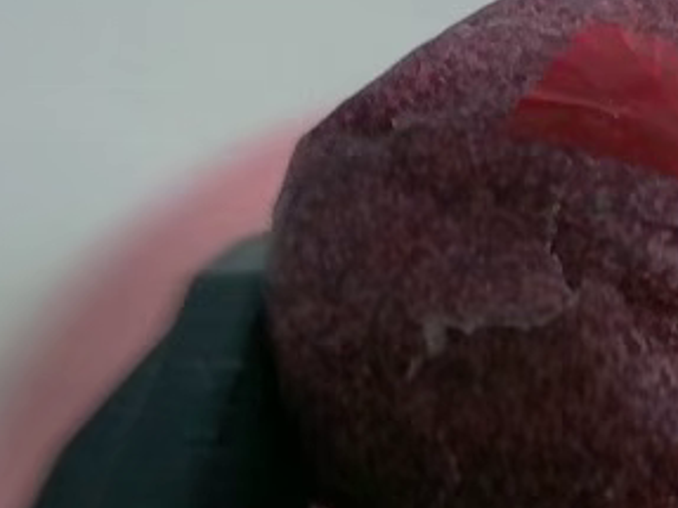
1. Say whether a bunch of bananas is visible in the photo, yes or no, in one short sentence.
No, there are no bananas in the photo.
2. I'm wondering how far the spot at <390, 480> is from the spot at pixel <617, 310>.
My estimate is 0.8 in.
3. Please report the distance between the lens and the spot at <589, 348>.
2.3 in or so.
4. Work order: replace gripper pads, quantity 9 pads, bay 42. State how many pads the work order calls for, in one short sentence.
The work order calls for 9 pads.
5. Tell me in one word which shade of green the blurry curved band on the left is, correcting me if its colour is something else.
Pink
6. What depth would a depth sensor at the camera report for the spot at pixel <617, 310>?
It's roughly 2.3 in from the lens.
7. 2 in: is the spot at <478, 320> farther than that from the camera? Write 1 for yes and 0 for no.
1
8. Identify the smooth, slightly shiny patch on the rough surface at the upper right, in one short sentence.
It looks like a piece of tape.
